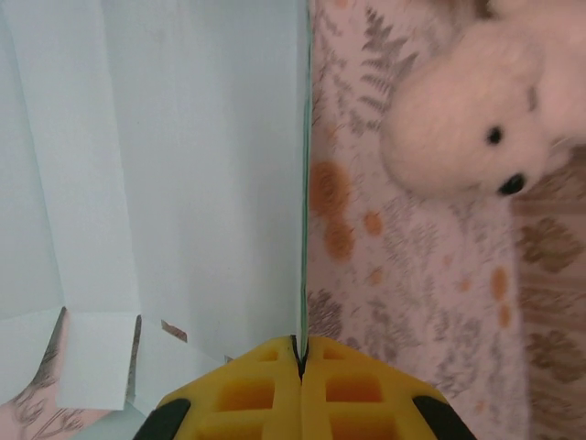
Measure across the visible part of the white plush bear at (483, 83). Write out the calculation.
Physical size ~ 12.4 cm
Endpoints: (483, 22), (483, 194)
Size in pixels = 194 - 22 = 172 px
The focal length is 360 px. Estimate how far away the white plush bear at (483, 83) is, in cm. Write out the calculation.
Distance from the camera = focal length * physical size / size in pixels = 360 * 12.4 / 172 = 26.0 cm
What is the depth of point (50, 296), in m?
0.180
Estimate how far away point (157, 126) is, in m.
0.148
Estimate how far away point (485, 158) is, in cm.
24.8
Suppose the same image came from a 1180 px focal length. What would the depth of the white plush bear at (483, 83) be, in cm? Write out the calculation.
Distance from the camera = focal length * physical size / size in pixels = 1180 * 12.4 / 172 = 85.1 cm
